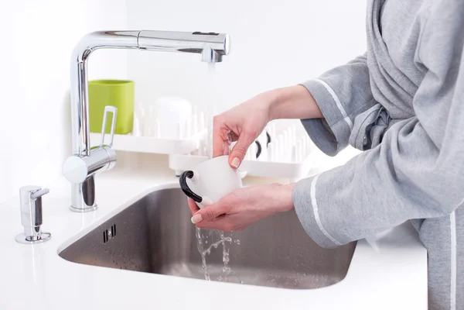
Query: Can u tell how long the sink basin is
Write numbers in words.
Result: Two feet
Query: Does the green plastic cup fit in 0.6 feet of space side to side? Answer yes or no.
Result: Yes
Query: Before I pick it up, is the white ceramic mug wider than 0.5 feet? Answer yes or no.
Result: No
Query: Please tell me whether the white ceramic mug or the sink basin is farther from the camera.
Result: The sink basin
